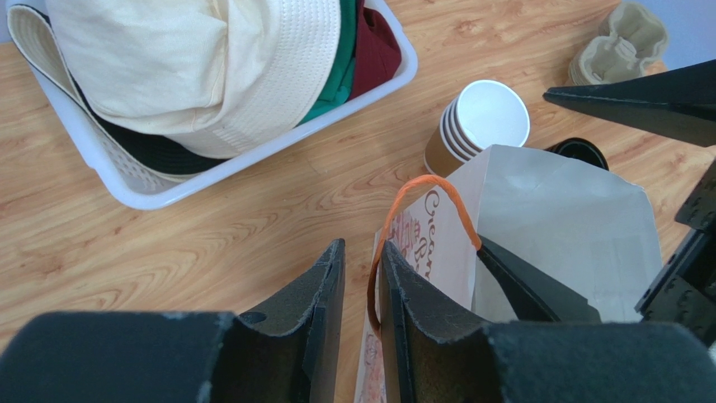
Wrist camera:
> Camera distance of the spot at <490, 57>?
58.4 centimetres
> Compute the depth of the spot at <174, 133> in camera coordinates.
33.0 centimetres
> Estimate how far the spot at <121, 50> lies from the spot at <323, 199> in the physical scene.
26.0 centimetres
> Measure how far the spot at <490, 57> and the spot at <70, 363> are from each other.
65.0 centimetres
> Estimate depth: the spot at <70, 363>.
3.0 centimetres
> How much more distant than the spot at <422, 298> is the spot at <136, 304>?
30.3 centimetres
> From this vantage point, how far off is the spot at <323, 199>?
46.4 centimetres
